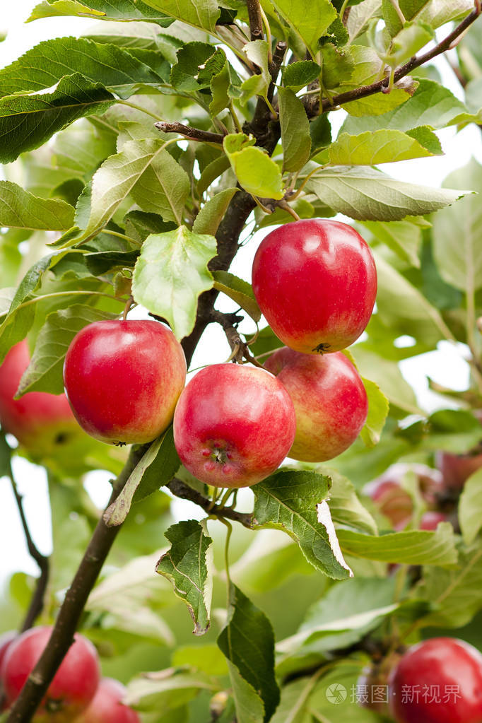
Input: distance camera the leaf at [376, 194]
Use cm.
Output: 57.9 cm
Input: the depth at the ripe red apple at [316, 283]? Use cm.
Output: 54.6 cm
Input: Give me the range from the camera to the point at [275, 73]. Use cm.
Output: 56.5 cm
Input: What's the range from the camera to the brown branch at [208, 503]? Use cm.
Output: 62.2 cm
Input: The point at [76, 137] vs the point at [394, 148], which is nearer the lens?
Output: the point at [394, 148]
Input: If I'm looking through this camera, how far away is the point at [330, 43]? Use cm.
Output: 54.2 cm
